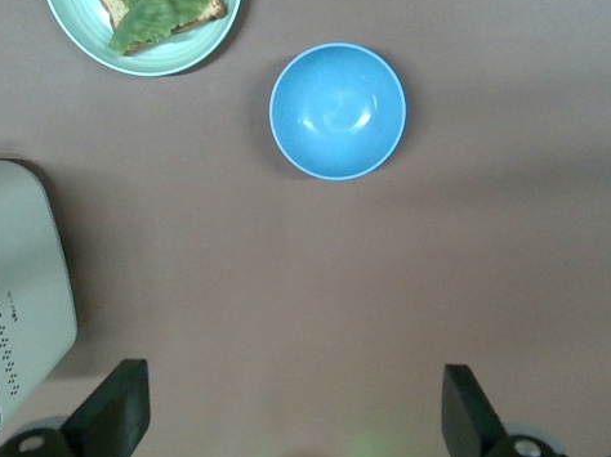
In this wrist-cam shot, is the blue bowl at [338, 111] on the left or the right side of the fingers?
right
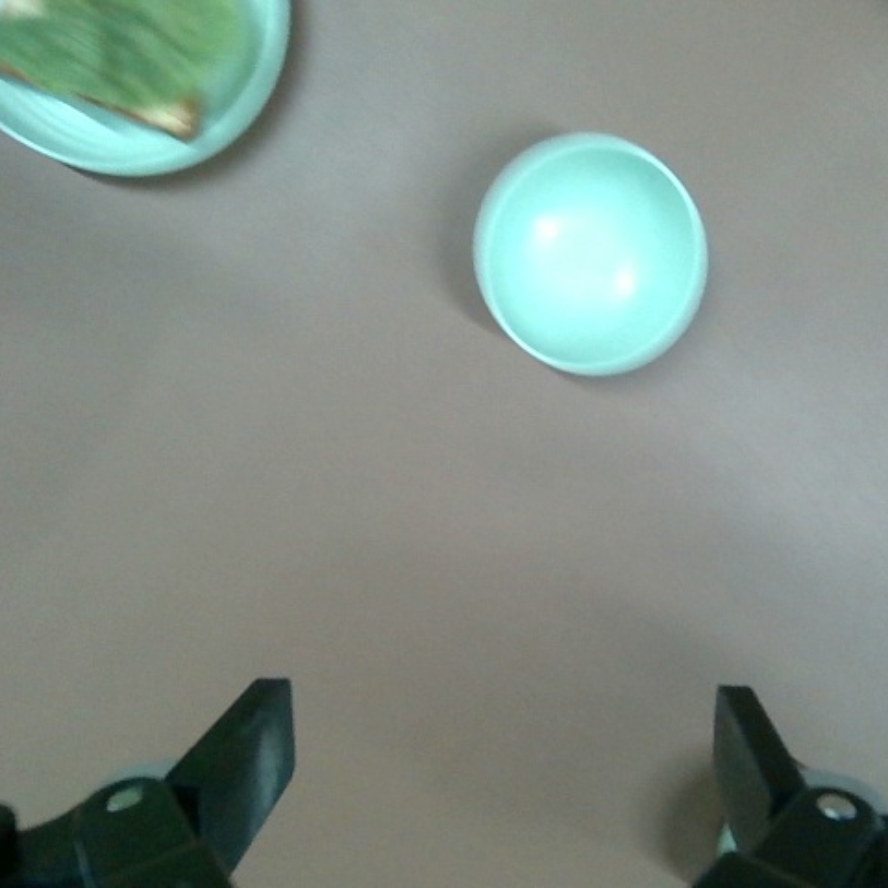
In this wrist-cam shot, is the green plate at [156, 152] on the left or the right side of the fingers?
left
